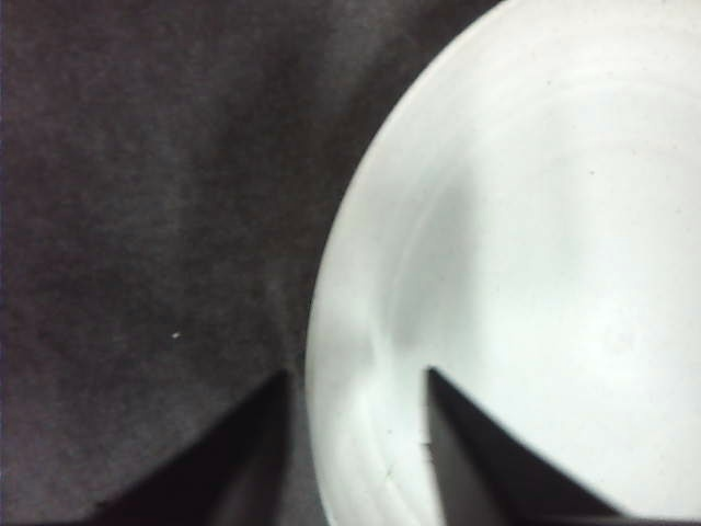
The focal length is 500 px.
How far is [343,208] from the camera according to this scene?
109 millimetres

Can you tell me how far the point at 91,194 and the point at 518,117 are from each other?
4.22 inches

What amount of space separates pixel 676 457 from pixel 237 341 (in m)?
0.140

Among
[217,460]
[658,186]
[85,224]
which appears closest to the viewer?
[217,460]

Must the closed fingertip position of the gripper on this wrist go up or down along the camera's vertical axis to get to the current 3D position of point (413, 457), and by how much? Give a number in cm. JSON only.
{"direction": "down", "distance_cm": 2.2}

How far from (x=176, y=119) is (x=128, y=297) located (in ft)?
0.150

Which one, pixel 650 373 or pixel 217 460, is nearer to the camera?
pixel 217 460

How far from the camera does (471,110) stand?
118 mm

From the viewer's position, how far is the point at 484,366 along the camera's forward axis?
0.141 meters

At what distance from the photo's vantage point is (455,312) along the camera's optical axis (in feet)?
0.444

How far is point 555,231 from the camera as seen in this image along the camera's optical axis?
0.142 m

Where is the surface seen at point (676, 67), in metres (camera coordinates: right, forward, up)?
(0.087, 0.136, 0.054)

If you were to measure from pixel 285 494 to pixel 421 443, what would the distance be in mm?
41

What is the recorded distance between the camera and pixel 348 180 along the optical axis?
13.3 cm

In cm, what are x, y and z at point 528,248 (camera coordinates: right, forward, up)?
(4.8, 14.0, 0.4)

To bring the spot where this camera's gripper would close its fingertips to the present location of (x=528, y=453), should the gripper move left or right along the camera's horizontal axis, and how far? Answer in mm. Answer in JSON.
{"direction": "right", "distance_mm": 27}

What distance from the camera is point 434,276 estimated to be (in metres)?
0.131

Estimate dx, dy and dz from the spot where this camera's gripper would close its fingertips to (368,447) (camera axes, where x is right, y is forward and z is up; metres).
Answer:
(0.001, 0.001, -0.016)

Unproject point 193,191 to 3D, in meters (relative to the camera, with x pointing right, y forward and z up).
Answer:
(-0.042, 0.125, 0.018)

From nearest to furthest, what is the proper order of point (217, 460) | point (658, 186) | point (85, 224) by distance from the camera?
point (217, 460) < point (85, 224) < point (658, 186)

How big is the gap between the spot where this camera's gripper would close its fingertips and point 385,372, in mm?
7

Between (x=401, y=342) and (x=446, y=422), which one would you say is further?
(x=401, y=342)

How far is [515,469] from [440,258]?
2.48 inches

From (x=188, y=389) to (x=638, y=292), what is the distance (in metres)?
0.131

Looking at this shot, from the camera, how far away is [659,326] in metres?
0.152

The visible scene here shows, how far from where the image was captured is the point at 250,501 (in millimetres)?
88
